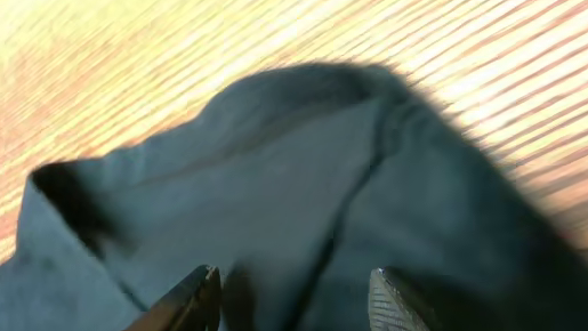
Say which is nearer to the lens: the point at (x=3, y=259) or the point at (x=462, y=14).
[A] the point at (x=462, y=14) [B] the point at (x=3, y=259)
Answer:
A
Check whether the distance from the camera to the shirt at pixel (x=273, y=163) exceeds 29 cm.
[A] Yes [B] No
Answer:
B
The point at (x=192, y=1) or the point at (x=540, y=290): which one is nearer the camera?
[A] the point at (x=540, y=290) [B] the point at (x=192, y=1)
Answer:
A
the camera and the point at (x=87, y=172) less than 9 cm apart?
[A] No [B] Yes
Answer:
A
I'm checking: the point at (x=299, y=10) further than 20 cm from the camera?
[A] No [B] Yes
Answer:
A
